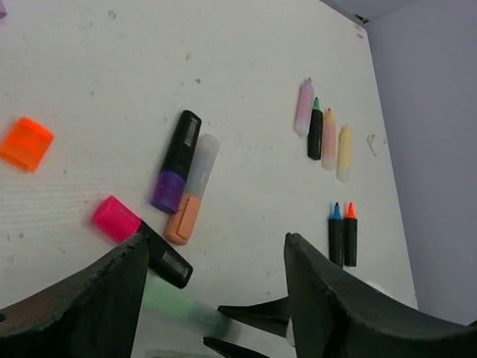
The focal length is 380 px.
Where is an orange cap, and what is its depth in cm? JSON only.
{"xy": [24, 148], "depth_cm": 25.8}
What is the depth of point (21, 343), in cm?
5.8
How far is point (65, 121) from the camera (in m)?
0.296
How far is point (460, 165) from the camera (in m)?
0.761
